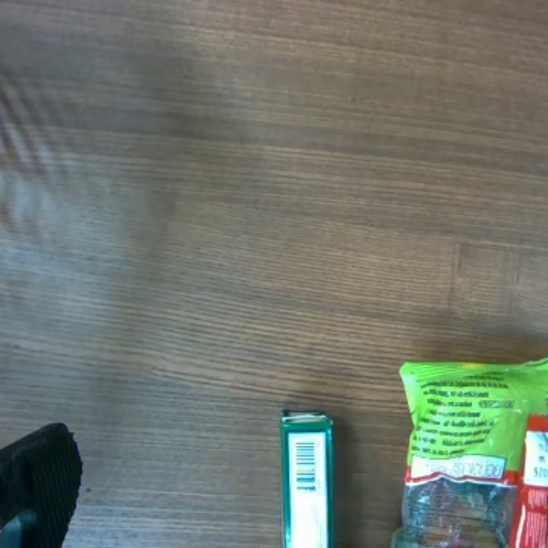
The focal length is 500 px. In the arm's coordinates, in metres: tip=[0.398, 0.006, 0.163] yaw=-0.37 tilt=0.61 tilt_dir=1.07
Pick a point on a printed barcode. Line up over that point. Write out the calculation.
Printed barcode: at (303, 463)
Where the gripper would land: (294, 383)
Error right in the picture ≈ 0.005 m
Error up in the picture ≈ -0.035 m
Picture right, in the arm's axes = (cos(yaw), sin(yaw)) = (cos(-0.37), sin(-0.37)) = (0.932, -0.362)
Picture up, in the arm's axes = (-sin(yaw), cos(yaw)) = (0.362, 0.932)
Move = error right * picture right + error up * picture up = 0.005 * (0.932, -0.362) + (-0.035) * (0.362, 0.932) = (-0.008, -0.034) m
Goal = tip + move = (0.398, 0.006) + (-0.008, -0.034) = (0.390, -0.028) m
Length of the move = sqrt((-0.008)^2 + (-0.034)^2) = 0.035 m
Lined up before the move (within 0.02 m)? 0.035 >= 0.02, so no
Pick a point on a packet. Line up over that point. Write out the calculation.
Packet: at (472, 401)
Where the gripper would land: (294, 383)
Error right in the picture ≈ 0.086 m
Error up in the picture ≈ -0.005 m
Picture right, in the arm's axes = (cos(yaw), sin(yaw)) = (cos(-0.37), sin(-0.37)) = (0.932, -0.362)
Picture up, in the arm's axes = (-sin(yaw), cos(yaw)) = (0.362, 0.932)
Move = error right * picture right + error up * picture up = 0.086 * (0.932, -0.362) + (-0.005) * (0.362, 0.932) = (0.078, -0.036) m
Goal = tip + move = (0.398, 0.006) + (0.078, -0.036) = (0.476, -0.030) m
Length of the move = sqrt(0.078^2 + (-0.036)^2) = 0.086 m
Lined up before the move (within 0.02 m)? 0.086 >= 0.02, so no
